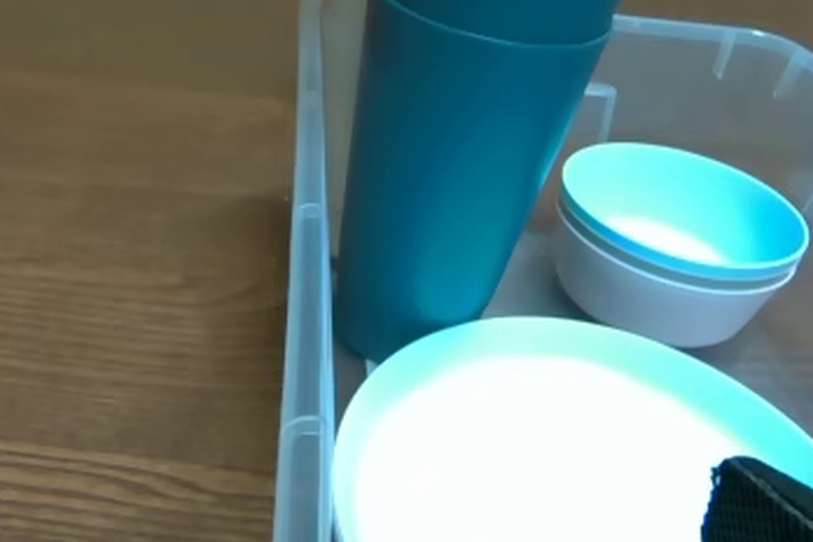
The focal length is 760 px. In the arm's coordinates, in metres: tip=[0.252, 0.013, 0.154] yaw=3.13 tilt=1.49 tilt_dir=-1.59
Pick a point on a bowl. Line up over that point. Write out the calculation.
Bowl: at (636, 297)
Going straight down, the gripper lands: below the image
Error right in the image ≈ 0.155 m
Error up in the image ≈ 0.223 m
Image right, in the arm's axes = (cos(yaw), sin(yaw)) = (cos(3.13), sin(3.13)) = (-1.000, 0.012)
Image up, in the arm's axes = (-sin(yaw), cos(yaw)) = (-0.012, -1.000)
Move = error right × image right + error up × image up = 0.155 × (-1.000, 0.012) + 0.223 × (-0.012, -1.000) = (-0.158, -0.221) m
Goal = tip + move = (0.252, 0.013) + (-0.158, -0.221) = (0.094, -0.208) m
Distance to move = √((-0.158)² + (-0.221)²) = 0.272 m
Lined up before moving (within 0.02 m)? 0.272 ≥ 0.02, so no
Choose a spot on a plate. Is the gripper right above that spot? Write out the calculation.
Plate: at (538, 433)
Going straight down, the gripper lands: below the image
Error right in the image ≈ 0.100 m
Error up in the image ≈ 0.157 m
Image right, in the arm's axes = (cos(yaw), sin(yaw)) = (cos(3.13), sin(3.13)) = (-1.000, 0.012)
Image up, in the arm's axes = (-sin(yaw), cos(yaw)) = (-0.012, -1.000)
Move = error right × image right + error up × image up = 0.100 × (-1.000, 0.012) + 0.157 × (-0.012, -1.000) = (-0.102, -0.156) m
Goal = tip + move = (0.252, 0.013) + (-0.102, -0.156) = (0.150, -0.143) m
Distance to move = √((-0.102)² + (-0.156)²) = 0.186 m
Lined up (within 0.02 m)? 0.186 ≥ 0.02, so no
